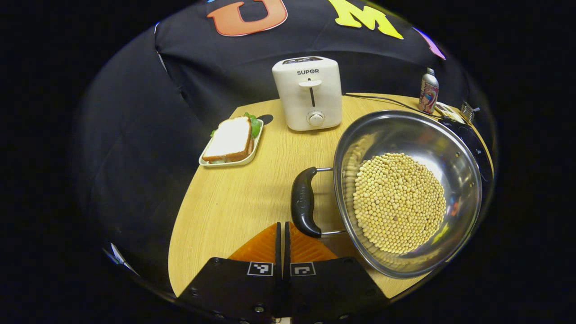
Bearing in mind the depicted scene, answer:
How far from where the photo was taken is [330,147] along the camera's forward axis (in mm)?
247

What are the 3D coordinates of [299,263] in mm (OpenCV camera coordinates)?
(8, 67, 67)

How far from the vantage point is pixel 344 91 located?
0.455 metres

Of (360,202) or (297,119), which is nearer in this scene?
(360,202)

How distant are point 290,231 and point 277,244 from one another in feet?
0.068

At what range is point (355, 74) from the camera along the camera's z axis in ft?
1.274

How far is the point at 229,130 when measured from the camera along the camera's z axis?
0.286 metres

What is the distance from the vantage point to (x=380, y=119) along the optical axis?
168mm

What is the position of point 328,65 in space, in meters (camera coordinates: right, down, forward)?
(0.066, -0.178, 0.169)

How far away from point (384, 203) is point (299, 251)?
13.1 cm

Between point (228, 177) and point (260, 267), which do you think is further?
point (228, 177)

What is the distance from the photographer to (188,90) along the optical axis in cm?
40.8

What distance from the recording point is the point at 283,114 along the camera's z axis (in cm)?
35.9

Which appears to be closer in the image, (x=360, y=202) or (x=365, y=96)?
(x=360, y=202)

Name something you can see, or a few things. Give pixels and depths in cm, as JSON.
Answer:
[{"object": "steel pot", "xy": [405, 130], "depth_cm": 16.6}, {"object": "wooden table", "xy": [234, 202], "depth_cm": 21.1}, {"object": "white toaster", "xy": [310, 94], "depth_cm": 20.9}, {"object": "sandwich", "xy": [232, 141], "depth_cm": 26.1}]

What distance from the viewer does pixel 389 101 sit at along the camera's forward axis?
317 mm

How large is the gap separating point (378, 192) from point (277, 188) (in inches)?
5.76

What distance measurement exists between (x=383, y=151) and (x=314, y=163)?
118mm
